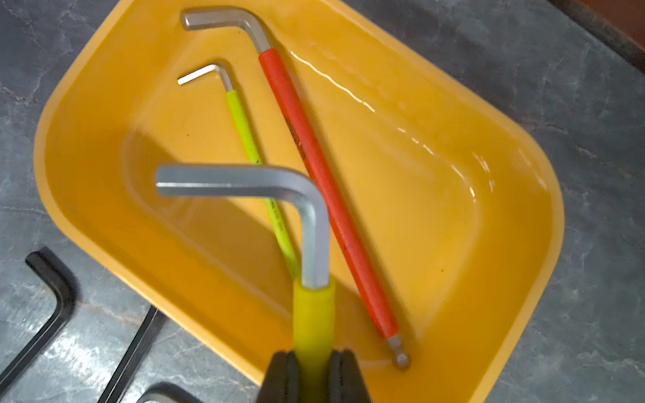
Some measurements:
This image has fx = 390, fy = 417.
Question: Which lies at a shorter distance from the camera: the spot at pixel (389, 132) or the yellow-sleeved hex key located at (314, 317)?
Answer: The yellow-sleeved hex key located at (314, 317)

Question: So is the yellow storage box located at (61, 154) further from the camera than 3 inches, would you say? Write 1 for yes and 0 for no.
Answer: 1

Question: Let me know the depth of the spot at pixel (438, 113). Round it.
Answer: 9 inches

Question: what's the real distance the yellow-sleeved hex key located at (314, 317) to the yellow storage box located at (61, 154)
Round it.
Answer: 7 inches

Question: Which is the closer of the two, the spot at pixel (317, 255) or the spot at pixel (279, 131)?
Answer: The spot at pixel (317, 255)

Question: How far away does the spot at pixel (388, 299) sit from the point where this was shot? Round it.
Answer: 10 inches

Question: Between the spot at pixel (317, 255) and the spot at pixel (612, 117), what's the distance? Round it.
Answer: 11 inches

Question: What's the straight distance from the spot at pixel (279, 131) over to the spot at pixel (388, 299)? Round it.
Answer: 5 inches

